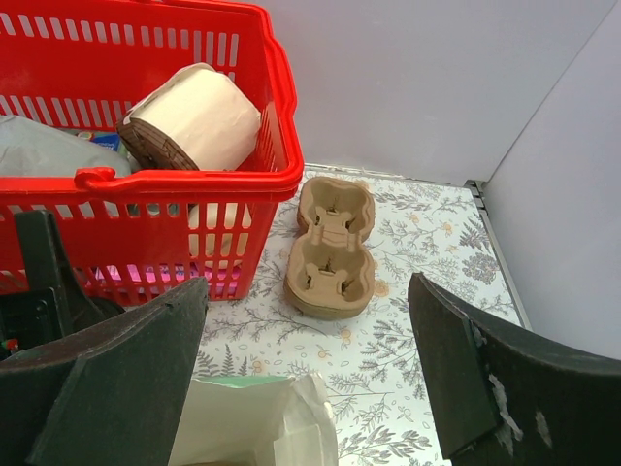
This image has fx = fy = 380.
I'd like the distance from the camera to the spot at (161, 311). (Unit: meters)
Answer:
0.106
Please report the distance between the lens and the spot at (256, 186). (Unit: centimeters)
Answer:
28.2
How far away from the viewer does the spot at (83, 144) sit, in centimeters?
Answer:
38.1
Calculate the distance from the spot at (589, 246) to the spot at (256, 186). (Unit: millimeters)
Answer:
458
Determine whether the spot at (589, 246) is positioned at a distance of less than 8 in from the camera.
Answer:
No
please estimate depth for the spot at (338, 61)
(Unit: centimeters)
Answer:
54.9
